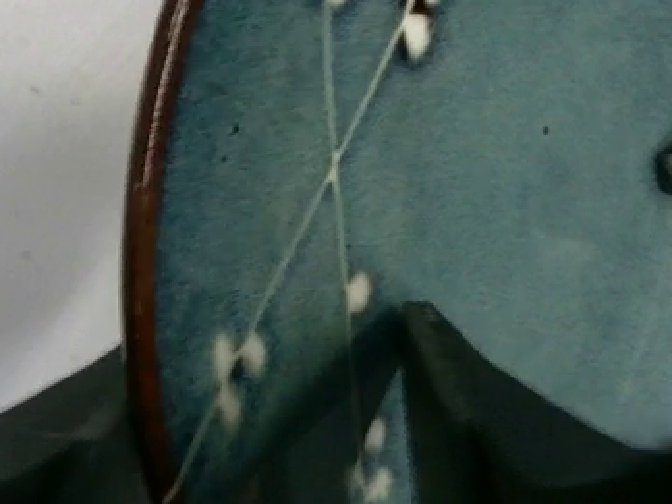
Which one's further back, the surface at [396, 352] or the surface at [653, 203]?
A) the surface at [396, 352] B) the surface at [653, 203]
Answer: B)
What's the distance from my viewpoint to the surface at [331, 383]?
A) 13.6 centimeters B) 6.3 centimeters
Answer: A)
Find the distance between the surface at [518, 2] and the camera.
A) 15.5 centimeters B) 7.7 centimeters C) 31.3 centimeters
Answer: A)
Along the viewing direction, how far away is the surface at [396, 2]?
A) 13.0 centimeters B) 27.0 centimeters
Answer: A)
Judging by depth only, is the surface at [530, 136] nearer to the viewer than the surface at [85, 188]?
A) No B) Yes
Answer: B)
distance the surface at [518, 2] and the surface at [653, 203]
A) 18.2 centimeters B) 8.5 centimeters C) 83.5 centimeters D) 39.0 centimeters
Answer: B)
